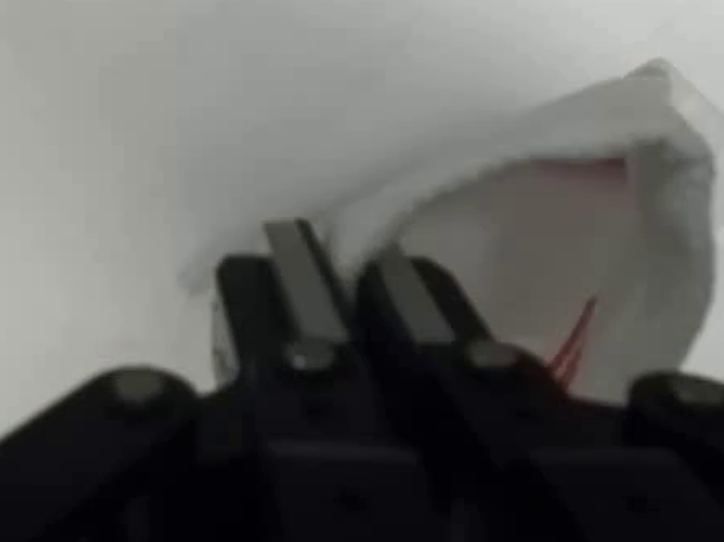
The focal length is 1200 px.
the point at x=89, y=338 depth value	21.6 in
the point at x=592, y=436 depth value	4.9 in
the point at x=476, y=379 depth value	5.3 in
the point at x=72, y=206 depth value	21.3 in
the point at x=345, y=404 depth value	4.9 in
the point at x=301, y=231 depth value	6.7 in
